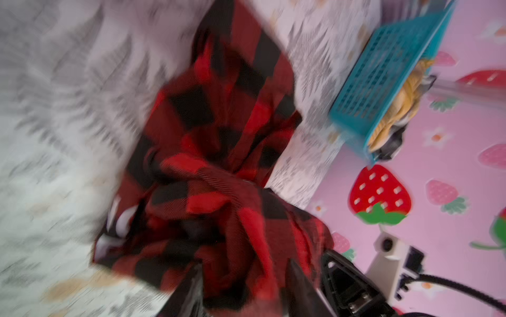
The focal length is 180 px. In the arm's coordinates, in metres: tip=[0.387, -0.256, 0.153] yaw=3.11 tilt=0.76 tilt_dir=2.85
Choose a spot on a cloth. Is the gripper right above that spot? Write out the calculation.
Cloth: pixel (178, 169)
Where the gripper would land: (167, 175)
Error right in the image ~ 0.007 m
Error up in the image ~ 0.007 m
Image right, in the arm's axes = (cos(yaw), sin(yaw)) = (cos(3.11), sin(3.11)) = (-1.000, 0.032)
Image up, in the arm's axes = (-sin(yaw), cos(yaw)) = (-0.032, -1.000)
Move = error right * image right + error up * image up = 0.007 * (-1.000, 0.032) + 0.007 * (-0.032, -1.000) = (-0.007, -0.007) m
New position = tip + move = (0.387, -0.256) + (-0.007, -0.007) = (0.380, -0.263) m
Length of the move = sqrt((-0.007)**2 + (-0.007)**2) = 0.010 m
Lined up (within 0.02 m)? 0.010 < 0.02, so yes
